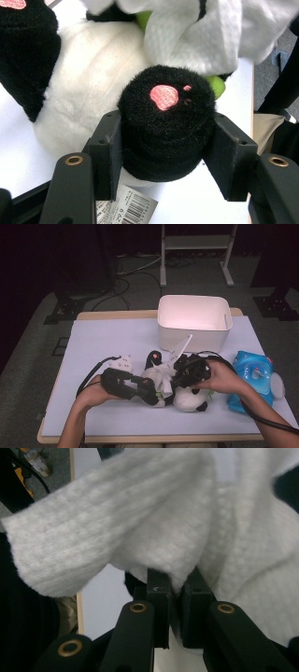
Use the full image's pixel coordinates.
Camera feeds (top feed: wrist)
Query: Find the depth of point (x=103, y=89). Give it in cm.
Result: 10.3 cm
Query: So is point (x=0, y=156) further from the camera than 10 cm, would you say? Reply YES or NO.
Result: YES
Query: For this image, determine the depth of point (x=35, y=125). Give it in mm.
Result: 134 mm
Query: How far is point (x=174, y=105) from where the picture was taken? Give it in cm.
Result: 8.6 cm
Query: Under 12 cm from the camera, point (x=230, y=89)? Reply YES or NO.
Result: NO
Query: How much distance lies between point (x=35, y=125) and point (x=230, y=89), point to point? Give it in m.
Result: 0.225 m
